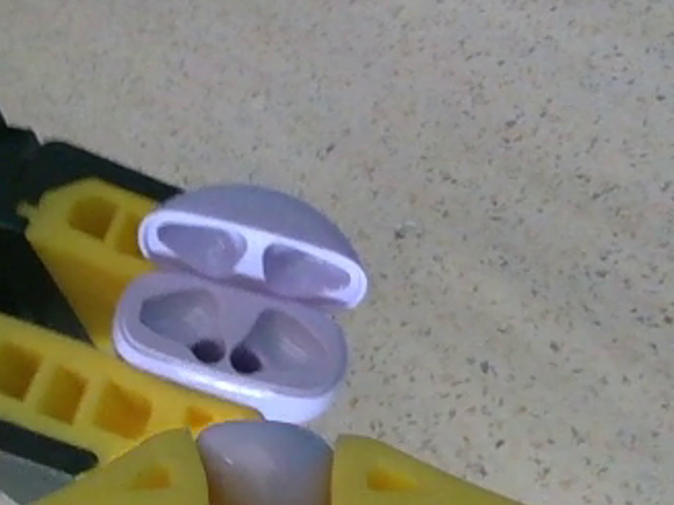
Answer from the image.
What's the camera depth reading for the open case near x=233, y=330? In this image, the depth of the open case near x=233, y=330 is roughly 164 mm.
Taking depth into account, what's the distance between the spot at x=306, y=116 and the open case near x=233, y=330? The actual distance between the spot at x=306, y=116 and the open case near x=233, y=330 is close to 263 mm.
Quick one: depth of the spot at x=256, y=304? The depth at the spot at x=256, y=304 is 167 mm.
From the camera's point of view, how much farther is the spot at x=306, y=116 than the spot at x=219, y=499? From the camera, the spot at x=306, y=116 is more distant than the spot at x=219, y=499 by 327 mm.
